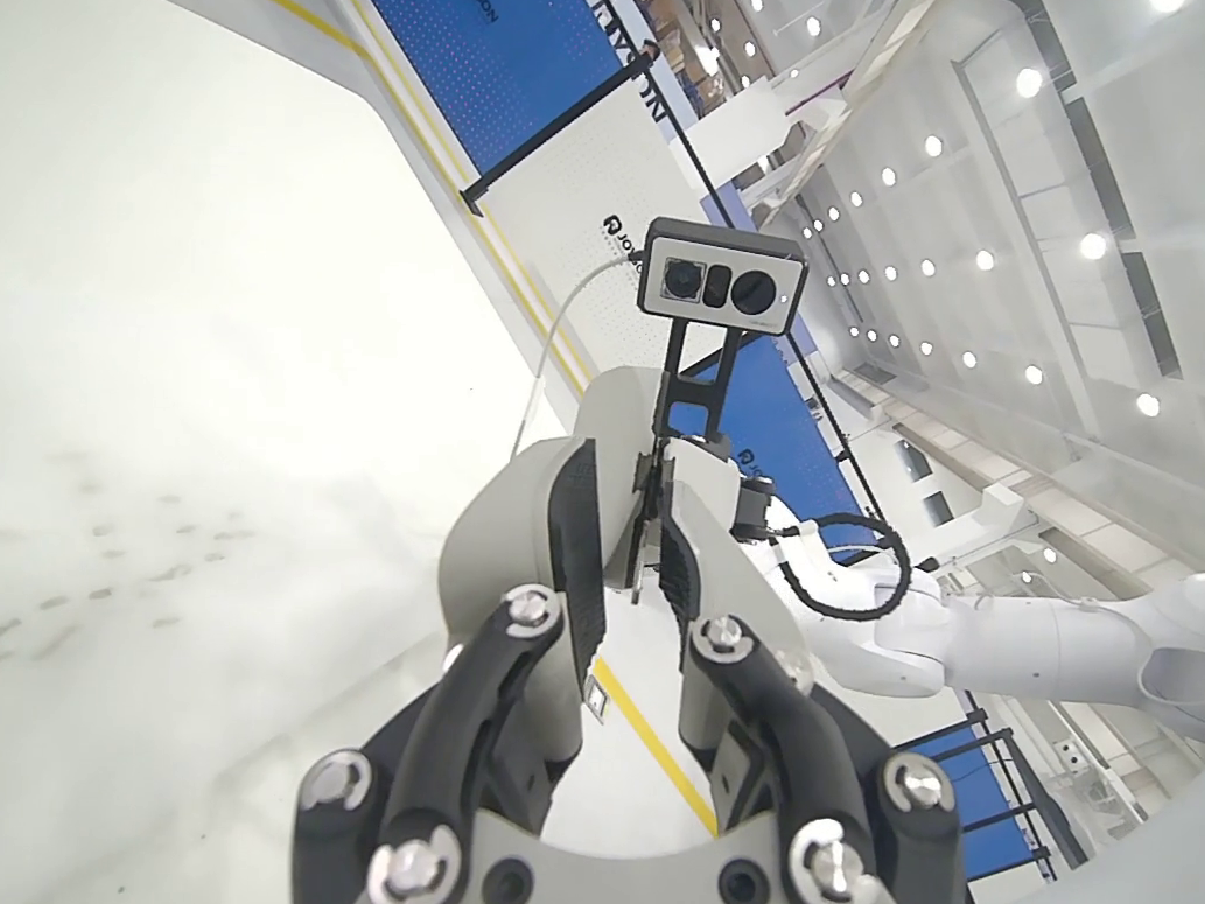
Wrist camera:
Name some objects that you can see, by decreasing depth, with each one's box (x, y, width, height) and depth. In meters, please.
1. blue partition panel: [673, 337, 202, 208], 2.944 m
2. white partition panel: [485, 84, 238, 285], 2.725 m

